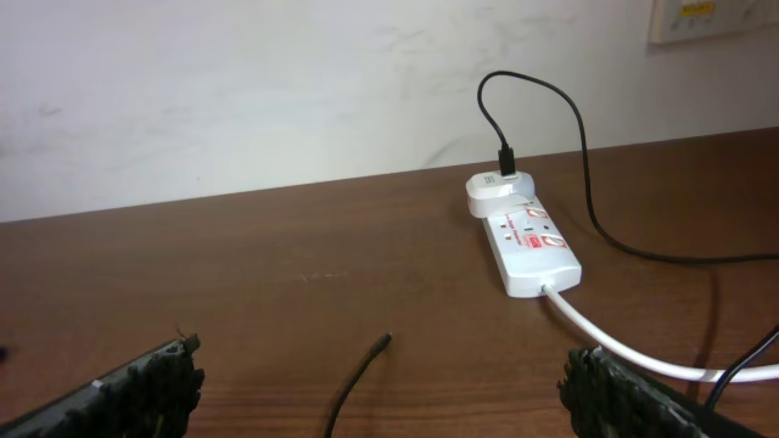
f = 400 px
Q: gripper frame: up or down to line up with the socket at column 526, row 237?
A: The gripper should go down.
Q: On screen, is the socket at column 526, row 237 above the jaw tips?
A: Yes.
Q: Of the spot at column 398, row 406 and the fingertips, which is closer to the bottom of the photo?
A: The spot at column 398, row 406 is closer to the bottom edge than the fingertips.
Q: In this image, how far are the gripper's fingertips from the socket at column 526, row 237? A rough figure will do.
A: Something like 32 centimetres.
